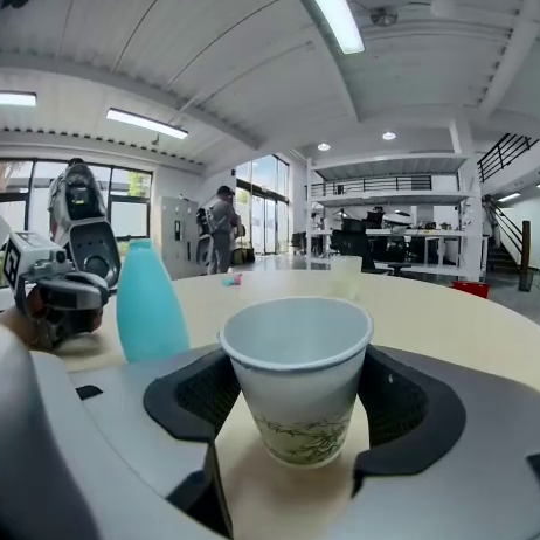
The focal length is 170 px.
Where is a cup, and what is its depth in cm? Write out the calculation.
Position in the image: (345, 269)
Edge pixels: (331, 276), (359, 278)
Apparent size = √((359 − 331)² + (278 − 276)²) = 28 px
Physical size ≈ 6.5 cm
Depth = focal length × physical size ÷ apparent size = 170 × 6.5 ÷ 28 = 39.5 cm
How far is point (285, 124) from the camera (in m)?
2.595
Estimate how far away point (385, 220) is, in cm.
199.5
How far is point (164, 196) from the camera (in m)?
2.893
